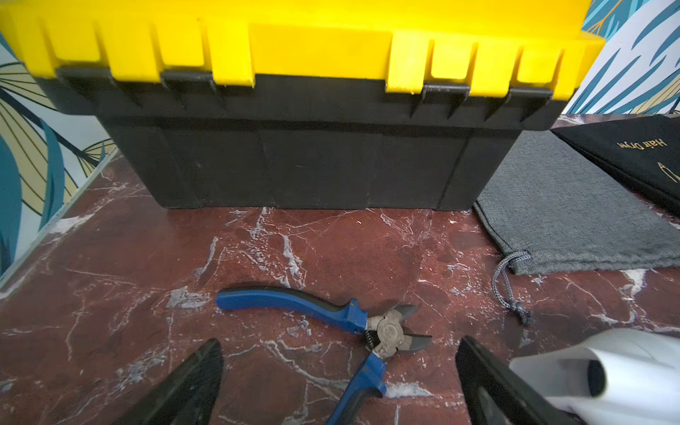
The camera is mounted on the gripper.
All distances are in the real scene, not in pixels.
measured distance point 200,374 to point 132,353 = 128 millimeters
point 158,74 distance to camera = 132 millimeters
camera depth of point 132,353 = 160 millimeters
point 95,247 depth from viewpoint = 210 millimeters
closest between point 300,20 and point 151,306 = Point 300,20
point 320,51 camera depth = 136 millimeters
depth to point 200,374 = 80 millimeters
